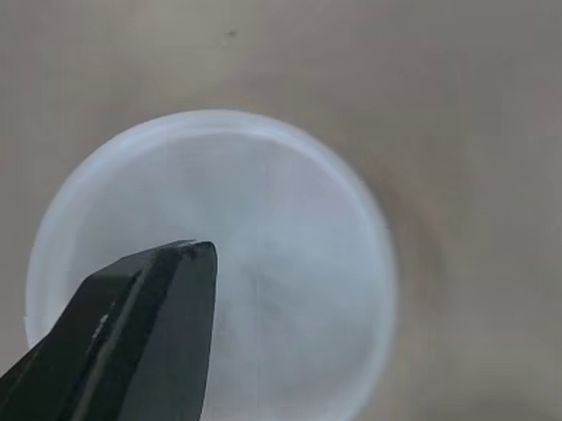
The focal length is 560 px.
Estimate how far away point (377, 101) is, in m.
0.108
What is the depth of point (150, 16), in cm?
11.4
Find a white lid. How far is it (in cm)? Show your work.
Location: (244, 182)
Edge pixels: (85, 161), (360, 407)
Span in pixels = sqrt((360 - 85)^2 + (407 - 161)^2) = 369 px
Real span: about 6.9 cm
Distance = focal length * real span / span in pixels = 560 * 6.9 / 369 = 10.5 cm
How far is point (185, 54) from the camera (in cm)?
11.1
